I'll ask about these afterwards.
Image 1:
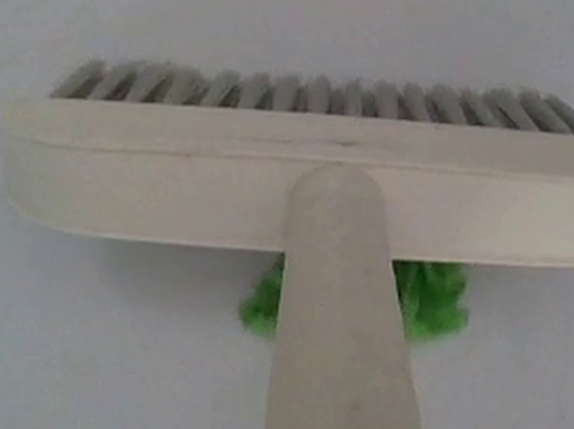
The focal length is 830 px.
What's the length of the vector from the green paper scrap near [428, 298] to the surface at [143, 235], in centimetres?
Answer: 9.2 cm.
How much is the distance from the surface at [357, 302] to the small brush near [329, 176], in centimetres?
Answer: 5.0 cm.
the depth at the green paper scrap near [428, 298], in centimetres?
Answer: 23.9 cm.
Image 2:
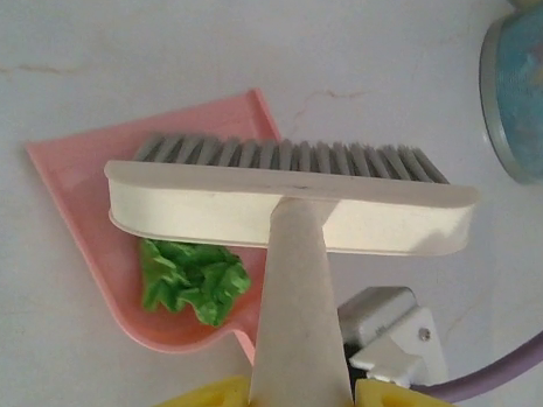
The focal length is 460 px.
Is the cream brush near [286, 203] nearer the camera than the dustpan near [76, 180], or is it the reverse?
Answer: The cream brush.
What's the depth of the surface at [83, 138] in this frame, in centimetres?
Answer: 24.4 cm.
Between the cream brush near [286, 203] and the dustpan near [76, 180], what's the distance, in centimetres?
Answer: 12.4 cm.
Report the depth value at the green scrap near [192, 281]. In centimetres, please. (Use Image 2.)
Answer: 24.5 cm.
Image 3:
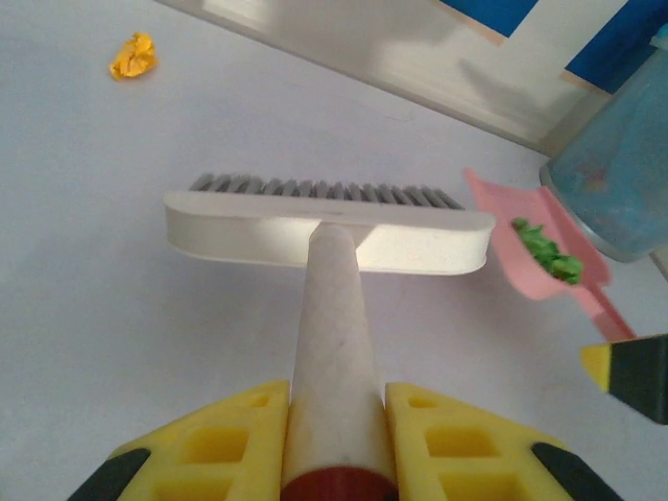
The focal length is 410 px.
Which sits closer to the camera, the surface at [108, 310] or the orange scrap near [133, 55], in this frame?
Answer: The surface at [108, 310].
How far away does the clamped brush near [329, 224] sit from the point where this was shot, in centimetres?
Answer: 17.3 cm.
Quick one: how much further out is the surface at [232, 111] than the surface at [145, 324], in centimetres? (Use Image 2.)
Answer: 5.1 cm.
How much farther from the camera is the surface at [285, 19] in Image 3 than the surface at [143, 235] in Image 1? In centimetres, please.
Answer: 36.0 cm.
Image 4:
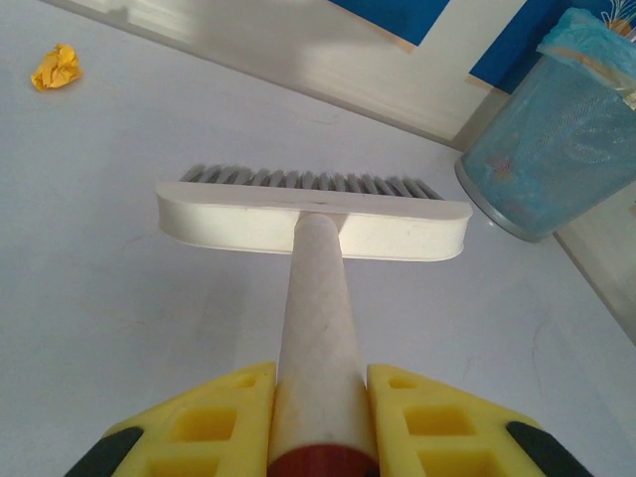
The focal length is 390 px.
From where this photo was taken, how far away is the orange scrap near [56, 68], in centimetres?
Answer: 36.1 cm.
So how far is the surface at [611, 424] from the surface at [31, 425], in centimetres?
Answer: 56.6 cm.
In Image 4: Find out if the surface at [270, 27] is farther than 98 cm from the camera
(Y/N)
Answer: N.
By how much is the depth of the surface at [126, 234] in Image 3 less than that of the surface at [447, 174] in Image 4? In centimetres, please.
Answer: 39.5 cm.
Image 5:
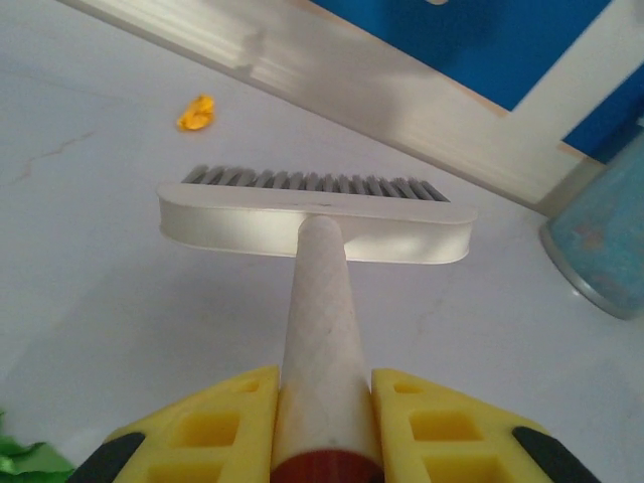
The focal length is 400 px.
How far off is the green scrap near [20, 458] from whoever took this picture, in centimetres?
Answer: 19.0 cm.
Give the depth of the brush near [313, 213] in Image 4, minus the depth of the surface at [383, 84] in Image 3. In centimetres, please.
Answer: -45.9 cm.
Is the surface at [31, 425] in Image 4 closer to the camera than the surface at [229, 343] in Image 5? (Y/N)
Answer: Y.
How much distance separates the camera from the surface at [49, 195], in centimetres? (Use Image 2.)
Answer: 23.1 cm.
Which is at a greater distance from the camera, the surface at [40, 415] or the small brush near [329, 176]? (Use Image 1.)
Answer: The surface at [40, 415].
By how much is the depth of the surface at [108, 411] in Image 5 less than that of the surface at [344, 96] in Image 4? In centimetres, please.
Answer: 44.8 cm.
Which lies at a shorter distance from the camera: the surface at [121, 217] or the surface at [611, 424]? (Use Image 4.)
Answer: The surface at [121, 217].
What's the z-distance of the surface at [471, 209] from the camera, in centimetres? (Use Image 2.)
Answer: 18.3 cm.
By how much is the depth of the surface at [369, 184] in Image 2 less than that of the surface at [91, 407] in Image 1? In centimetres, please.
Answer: 6.5 cm.
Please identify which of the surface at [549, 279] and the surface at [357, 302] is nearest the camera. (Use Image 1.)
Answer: The surface at [357, 302].
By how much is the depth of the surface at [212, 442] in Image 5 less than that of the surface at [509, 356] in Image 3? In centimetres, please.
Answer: 31.6 cm.
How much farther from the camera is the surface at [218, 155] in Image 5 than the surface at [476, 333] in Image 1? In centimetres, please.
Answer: 17.1 cm.
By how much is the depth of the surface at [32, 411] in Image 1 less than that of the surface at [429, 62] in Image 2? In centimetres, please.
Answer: 20.3 cm.
